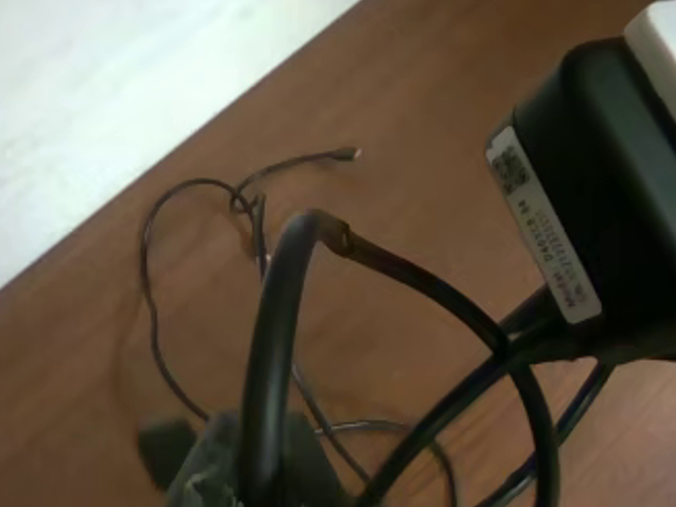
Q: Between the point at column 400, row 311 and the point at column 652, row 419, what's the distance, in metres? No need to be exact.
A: 0.21 m
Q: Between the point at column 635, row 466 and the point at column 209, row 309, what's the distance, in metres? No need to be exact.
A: 0.37 m
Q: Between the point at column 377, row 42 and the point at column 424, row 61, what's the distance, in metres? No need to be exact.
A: 0.06 m
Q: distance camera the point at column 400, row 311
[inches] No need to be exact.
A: 24 in
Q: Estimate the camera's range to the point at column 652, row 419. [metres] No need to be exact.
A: 0.55 m
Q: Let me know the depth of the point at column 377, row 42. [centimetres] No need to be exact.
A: 75 cm
